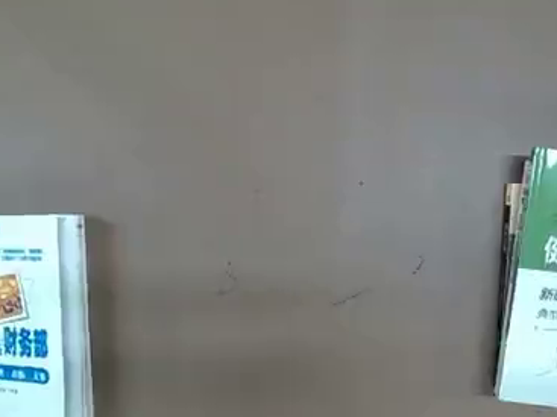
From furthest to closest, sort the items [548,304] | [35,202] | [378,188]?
1. [35,202]
2. [378,188]
3. [548,304]

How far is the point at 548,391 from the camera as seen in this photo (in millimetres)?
518

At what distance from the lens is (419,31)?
1.901 ft

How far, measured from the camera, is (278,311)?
23.37 inches

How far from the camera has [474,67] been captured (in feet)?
1.872

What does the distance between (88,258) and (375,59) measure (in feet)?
1.156

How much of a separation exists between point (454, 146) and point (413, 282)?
141mm

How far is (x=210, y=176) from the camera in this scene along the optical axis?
60.7 cm

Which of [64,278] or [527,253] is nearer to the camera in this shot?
[527,253]

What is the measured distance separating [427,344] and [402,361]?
3.0cm

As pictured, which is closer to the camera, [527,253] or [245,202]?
[527,253]

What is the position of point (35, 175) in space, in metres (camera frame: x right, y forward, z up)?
(-0.245, 0.632, 0.032)

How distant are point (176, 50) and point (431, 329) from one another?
1.239 ft

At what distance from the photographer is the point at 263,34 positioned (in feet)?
1.975

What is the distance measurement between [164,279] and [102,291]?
0.066 metres

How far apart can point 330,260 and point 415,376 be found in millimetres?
146

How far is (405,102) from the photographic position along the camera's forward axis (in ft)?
1.902

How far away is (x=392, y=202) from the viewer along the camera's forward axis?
579mm

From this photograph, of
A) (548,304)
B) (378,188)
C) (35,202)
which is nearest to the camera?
(548,304)

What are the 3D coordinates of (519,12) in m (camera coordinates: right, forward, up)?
(0.234, 0.565, 0.190)

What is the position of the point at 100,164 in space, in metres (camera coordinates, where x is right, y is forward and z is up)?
(-0.178, 0.623, 0.043)

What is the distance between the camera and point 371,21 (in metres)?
0.587

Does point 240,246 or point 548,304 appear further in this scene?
point 240,246
